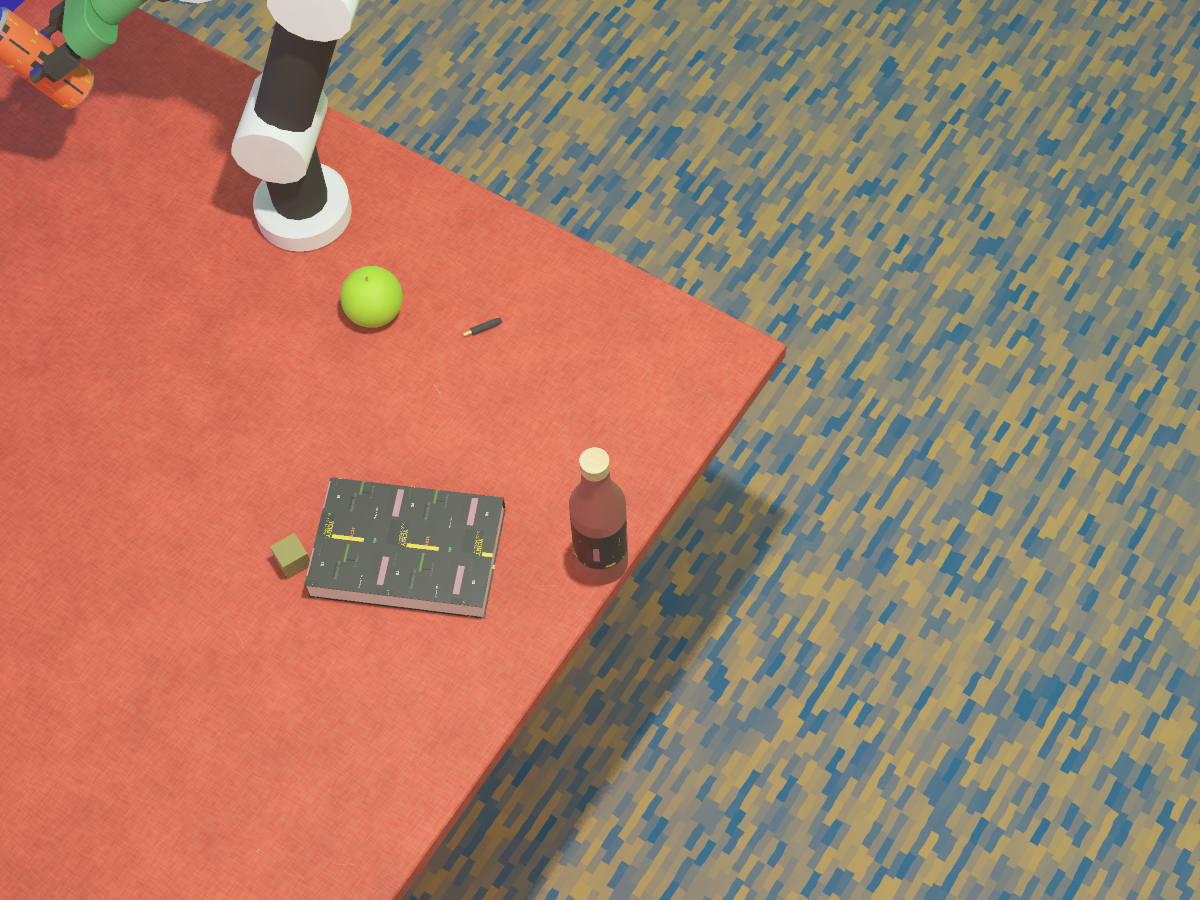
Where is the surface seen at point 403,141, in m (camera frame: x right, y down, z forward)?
(-0.340, -0.534, 3.242)

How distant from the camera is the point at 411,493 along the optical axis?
82.74 inches

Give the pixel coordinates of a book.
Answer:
[406, 547]

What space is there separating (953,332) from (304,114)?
1292 millimetres

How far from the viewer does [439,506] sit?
209.2cm

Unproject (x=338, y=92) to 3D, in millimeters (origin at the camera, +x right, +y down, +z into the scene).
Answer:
(-461, -630, 3300)

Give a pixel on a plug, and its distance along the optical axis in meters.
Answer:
(483, 327), 2.233 meters

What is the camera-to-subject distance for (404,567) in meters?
2.06

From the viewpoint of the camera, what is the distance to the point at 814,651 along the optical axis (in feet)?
9.04

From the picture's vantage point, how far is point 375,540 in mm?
2074

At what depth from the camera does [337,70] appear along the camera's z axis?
3.33 m

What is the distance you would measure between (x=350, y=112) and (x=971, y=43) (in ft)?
3.61

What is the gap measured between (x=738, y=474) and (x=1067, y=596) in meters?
0.53

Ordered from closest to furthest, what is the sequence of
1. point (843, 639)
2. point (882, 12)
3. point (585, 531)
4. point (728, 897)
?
point (585, 531), point (728, 897), point (843, 639), point (882, 12)

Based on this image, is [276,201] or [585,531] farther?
[276,201]

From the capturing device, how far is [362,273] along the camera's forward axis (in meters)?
2.21

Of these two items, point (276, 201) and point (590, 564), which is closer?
point (590, 564)

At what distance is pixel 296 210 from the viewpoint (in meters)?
2.27

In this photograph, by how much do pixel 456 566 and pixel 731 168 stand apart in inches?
52.93
